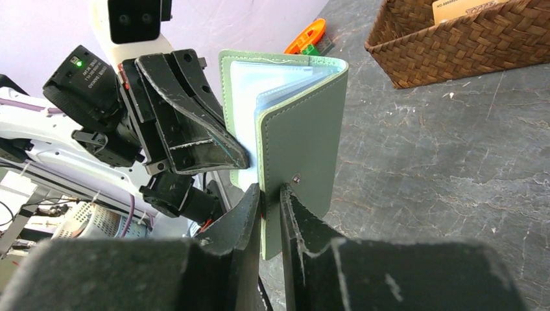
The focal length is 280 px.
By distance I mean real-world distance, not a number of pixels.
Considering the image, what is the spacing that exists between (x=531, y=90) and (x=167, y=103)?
32.5 cm

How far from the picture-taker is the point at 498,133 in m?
0.256

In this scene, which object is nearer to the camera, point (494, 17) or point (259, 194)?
point (259, 194)

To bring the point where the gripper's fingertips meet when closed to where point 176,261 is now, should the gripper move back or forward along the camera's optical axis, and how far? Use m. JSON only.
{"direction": "back", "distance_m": 0.114}

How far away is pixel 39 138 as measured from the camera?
1.301 feet

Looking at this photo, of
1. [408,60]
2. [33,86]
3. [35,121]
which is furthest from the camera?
[33,86]

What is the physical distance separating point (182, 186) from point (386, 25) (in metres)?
0.428

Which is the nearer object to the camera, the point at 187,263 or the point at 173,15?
the point at 187,263

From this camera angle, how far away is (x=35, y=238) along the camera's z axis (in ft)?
3.769

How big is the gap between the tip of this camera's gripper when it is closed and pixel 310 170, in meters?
0.026

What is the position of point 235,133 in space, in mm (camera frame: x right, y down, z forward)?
(-27, -16, 198)

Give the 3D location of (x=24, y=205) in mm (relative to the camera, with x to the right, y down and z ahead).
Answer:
(-654, 128, 731)

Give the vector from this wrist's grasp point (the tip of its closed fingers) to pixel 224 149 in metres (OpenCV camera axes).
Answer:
(-0.035, -0.022, 0.056)

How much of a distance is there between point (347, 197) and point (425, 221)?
3.93 inches

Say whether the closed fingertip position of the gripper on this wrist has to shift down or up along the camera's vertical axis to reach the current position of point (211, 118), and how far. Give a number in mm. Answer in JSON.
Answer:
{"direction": "up", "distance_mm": 45}

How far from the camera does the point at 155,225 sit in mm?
832

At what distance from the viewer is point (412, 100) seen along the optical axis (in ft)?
1.153

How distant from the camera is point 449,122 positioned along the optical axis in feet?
0.977

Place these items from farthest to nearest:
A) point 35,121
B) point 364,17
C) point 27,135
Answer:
point 364,17 → point 27,135 → point 35,121

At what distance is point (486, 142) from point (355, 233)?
15.6 cm

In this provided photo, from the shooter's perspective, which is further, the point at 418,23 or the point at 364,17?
the point at 364,17

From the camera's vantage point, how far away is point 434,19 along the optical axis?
34.8 cm

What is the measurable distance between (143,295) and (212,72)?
2.595 ft

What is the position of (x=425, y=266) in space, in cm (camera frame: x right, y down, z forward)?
(1.7, 1.3, 3.2)

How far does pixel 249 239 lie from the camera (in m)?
0.084

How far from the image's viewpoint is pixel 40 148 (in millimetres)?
446
